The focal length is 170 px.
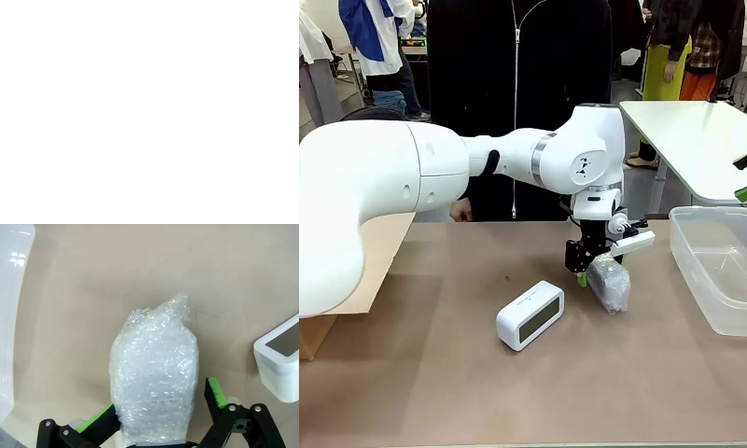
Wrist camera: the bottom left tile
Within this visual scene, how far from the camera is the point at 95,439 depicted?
92mm

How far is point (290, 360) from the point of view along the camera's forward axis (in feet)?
0.330

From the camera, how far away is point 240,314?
159mm

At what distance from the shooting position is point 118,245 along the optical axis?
0.153 meters

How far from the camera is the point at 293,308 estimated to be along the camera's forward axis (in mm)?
152

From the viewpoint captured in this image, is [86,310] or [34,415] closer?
[86,310]

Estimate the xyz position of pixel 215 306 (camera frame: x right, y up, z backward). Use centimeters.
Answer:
(6.7, 3.2, -16.0)

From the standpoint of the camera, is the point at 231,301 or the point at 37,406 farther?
the point at 37,406

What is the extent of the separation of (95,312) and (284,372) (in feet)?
0.613

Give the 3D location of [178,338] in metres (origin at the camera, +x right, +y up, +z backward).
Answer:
(0.019, 0.000, -0.108)

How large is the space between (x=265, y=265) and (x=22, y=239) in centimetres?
30.7

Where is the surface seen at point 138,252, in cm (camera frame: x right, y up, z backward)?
(-1.1, 8.6, -15.3)

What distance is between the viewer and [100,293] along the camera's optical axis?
0.164 metres

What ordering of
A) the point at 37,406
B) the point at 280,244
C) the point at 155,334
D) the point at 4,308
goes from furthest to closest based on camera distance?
1. the point at 37,406
2. the point at 4,308
3. the point at 280,244
4. the point at 155,334

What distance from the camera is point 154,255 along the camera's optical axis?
0.153 m

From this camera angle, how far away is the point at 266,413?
79 millimetres

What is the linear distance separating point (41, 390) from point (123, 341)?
0.568ft

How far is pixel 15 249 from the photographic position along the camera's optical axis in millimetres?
155

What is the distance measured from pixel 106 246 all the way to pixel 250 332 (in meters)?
0.179

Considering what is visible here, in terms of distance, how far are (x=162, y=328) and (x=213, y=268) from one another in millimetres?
94

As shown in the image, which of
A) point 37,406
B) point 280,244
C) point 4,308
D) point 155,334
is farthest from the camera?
point 37,406

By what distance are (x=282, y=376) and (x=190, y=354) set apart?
87 millimetres

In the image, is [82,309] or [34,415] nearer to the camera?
[82,309]
